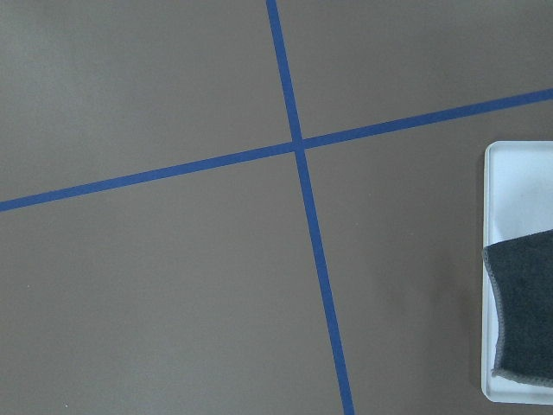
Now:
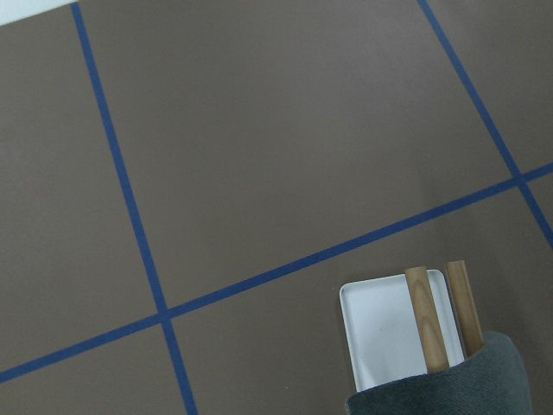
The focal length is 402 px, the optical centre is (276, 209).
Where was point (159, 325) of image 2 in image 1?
[292, 153]
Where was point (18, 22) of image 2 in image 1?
out of view
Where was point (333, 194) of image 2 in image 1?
[498, 45]
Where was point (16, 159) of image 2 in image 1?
out of view
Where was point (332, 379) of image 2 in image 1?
[458, 234]
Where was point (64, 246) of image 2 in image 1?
[206, 61]
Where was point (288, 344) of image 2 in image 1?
[419, 193]
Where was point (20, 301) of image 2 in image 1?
[161, 109]
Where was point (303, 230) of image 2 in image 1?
[457, 79]
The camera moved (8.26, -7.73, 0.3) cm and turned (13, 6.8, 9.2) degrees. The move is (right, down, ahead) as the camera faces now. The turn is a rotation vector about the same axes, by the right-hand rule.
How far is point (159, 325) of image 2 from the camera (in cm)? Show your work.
Match in image 1: (292, 153)
Lens distortion: small
Without the rotation = (292, 153) rotated by (-13, -6.8, -9.2) degrees = (242, 246)
Shift in x = 242 - 159 = 83 px
Pixels from centre = 242 - 276 = -34 px
Depth = (focal length · move right - pixels from centre · move ahead) / shift = (402 · 8.26 - (-34) · 0.3) / 83 = (3320.52 - (-10.2)) / 83 = 3330.72 / 83 = 40.1 cm
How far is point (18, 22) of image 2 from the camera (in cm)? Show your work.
Match in image 1: out of view, so can't triangulate
Depth by eye ≈ 48.2 cm
